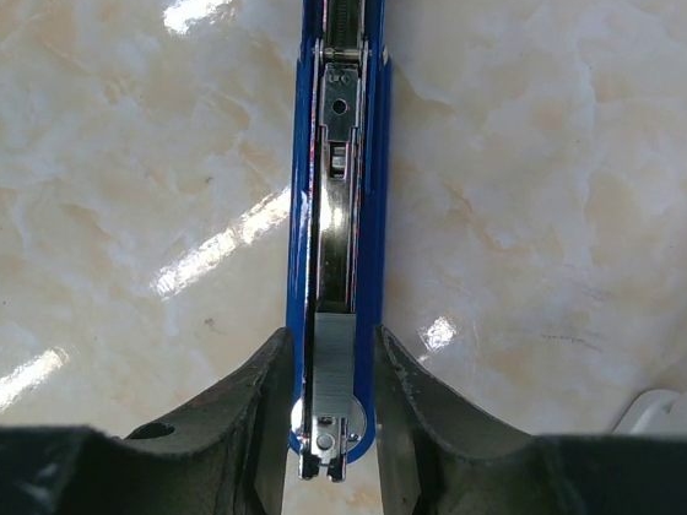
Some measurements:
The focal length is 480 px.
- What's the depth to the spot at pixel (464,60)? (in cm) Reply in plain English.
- The z-distance from the camera to the spot at pixel (464,60) is 16.4 cm.
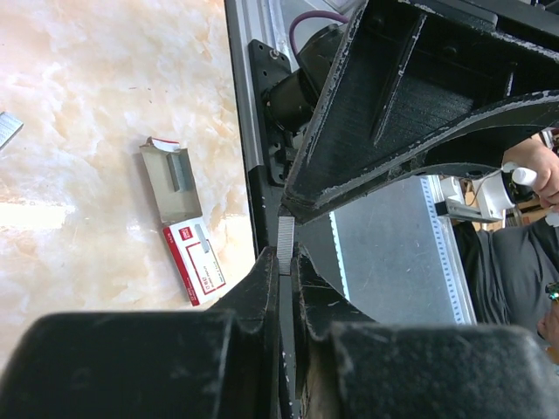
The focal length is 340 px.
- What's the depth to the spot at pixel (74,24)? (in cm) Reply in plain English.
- The z-distance from the camera to the spot at pixel (74,24) is 28.2 cm.
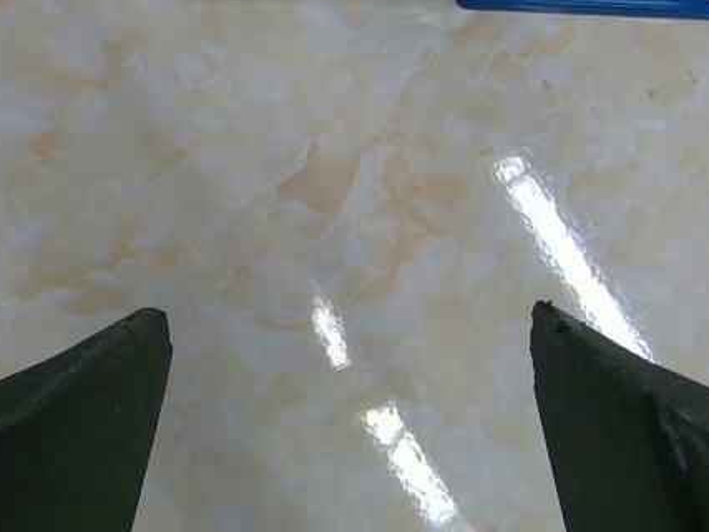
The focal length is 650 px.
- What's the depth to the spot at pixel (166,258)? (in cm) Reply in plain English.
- The z-distance from the camera to the spot at pixel (166,258) is 28.7 cm.
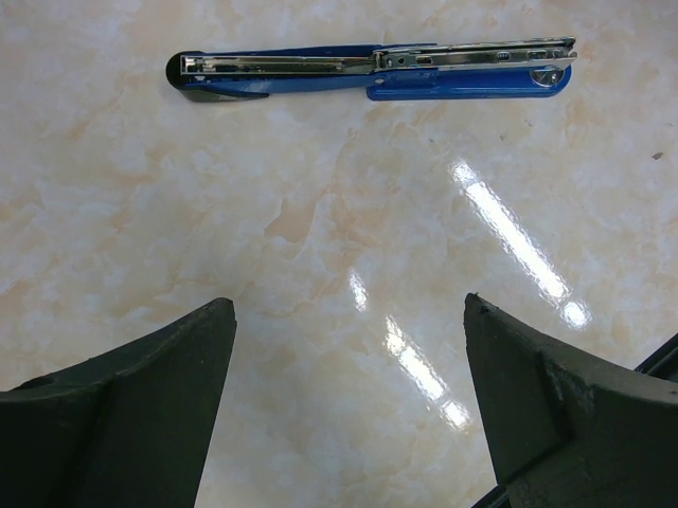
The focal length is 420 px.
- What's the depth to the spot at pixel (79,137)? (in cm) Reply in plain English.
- The z-distance from the camera to the spot at pixel (79,137) is 29.8 cm.
